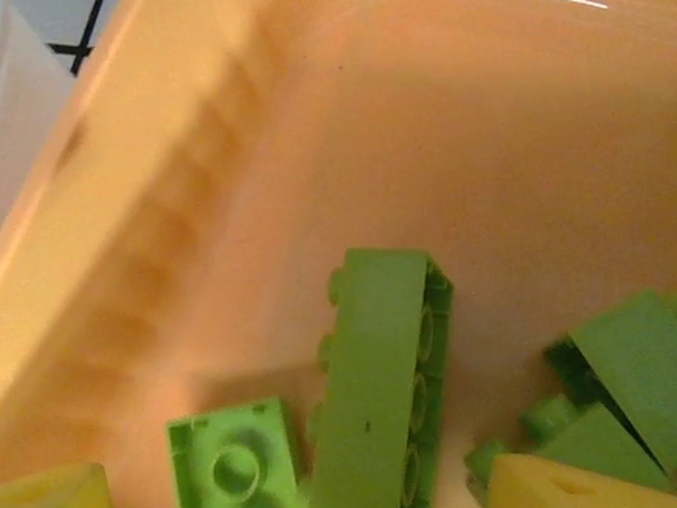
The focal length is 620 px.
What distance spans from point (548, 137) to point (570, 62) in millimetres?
23

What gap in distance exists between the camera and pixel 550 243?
0.543 feet

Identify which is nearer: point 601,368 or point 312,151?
point 601,368

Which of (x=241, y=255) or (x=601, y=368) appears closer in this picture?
(x=601, y=368)

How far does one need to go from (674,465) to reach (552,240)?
0.063 meters

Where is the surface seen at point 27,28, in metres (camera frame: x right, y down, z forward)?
(-0.080, -0.058, 0.152)

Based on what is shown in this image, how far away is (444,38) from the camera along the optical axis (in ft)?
0.611

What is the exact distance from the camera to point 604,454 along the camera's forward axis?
0.401 ft

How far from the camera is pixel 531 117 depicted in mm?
176

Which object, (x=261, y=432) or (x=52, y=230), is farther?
(x=261, y=432)

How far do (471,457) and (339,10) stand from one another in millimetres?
134

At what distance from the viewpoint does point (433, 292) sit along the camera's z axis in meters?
0.153

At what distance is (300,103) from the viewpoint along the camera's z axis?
0.187m

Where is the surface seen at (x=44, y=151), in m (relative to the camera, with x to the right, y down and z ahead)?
(-0.062, -0.021, 0.123)

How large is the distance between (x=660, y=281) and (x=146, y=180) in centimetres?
13.0

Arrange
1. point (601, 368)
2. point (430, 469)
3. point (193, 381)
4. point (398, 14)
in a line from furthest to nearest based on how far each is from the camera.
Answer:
point (398, 14)
point (193, 381)
point (430, 469)
point (601, 368)

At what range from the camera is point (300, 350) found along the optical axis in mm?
168

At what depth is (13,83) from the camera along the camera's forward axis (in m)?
0.138

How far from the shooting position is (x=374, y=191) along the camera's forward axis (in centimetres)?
17.7

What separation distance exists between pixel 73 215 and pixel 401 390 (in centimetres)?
8.0

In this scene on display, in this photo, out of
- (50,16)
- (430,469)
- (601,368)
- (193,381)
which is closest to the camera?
(601,368)

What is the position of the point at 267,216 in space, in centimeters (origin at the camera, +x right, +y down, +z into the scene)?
(-2.1, -1.1, 18.0)

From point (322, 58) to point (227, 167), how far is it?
0.046 metres
